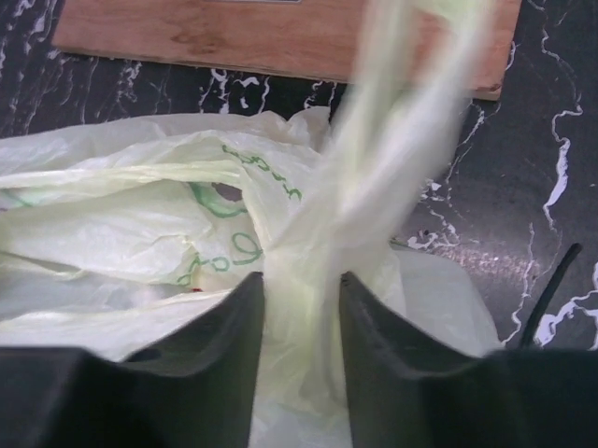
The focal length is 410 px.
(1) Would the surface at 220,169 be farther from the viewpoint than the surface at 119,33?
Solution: no
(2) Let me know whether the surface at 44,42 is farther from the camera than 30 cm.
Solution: yes
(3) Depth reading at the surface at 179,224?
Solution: 22.2 cm
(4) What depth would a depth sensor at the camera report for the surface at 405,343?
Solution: 8.2 cm
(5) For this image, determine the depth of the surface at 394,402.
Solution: 5.9 cm
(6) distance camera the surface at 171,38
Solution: 38.1 cm
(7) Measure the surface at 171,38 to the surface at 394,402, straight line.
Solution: 40.2 cm
